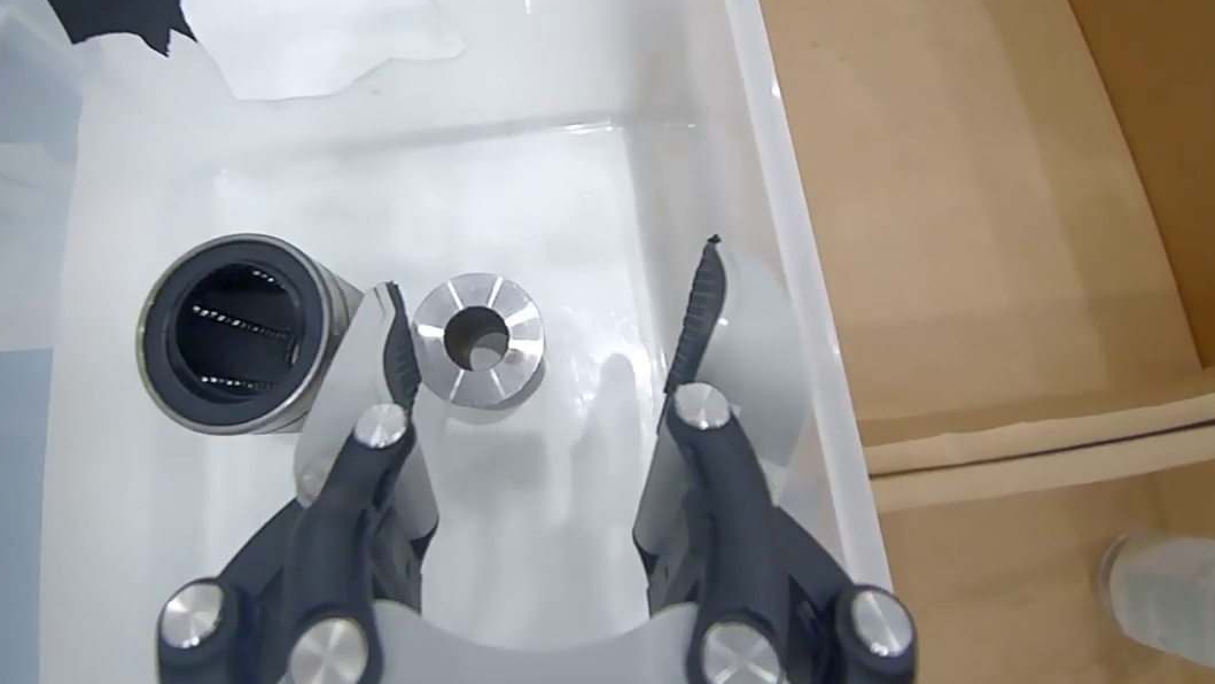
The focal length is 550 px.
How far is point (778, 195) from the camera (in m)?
0.11
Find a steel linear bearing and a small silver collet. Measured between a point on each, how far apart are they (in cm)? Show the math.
Steel linear bearing: at (235, 347), depth ≈ 16.4 cm
Small silver collet: at (477, 352), depth ≈ 16.5 cm
Offset in the image plane ≈ 7.3 cm
Depth offset = 16.5 − 16.4 = 0.1 cm
Distance = √(offset in the image plane² + depth offset²) = √(7.3² + 0.1²) = 7.3 cm
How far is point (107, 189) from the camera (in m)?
0.21
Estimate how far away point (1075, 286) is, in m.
0.20
